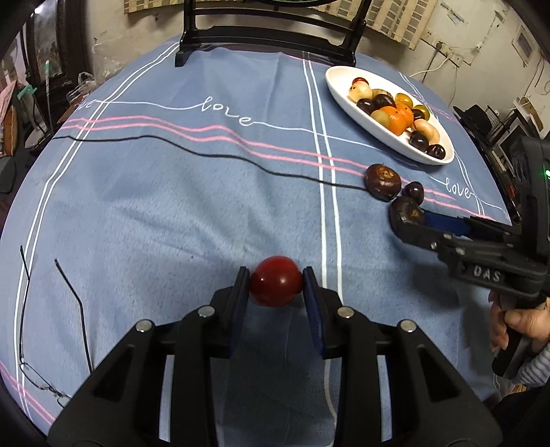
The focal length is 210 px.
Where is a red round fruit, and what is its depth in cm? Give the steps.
Pixel: (275, 281)
Edges: (258, 264), (293, 299)
Size in pixels = sqrt((293 - 258)^2 + (299 - 264)^2) = 49 px
Actual size: about 2.8 cm
Depth = focal length * actual size / size in pixels = 210 * 2.8 / 49 = 12.0 cm
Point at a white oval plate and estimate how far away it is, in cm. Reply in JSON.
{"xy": [339, 78], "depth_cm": 29.7}
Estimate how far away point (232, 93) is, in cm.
24.1
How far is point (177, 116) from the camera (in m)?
0.20
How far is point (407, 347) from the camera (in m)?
0.05
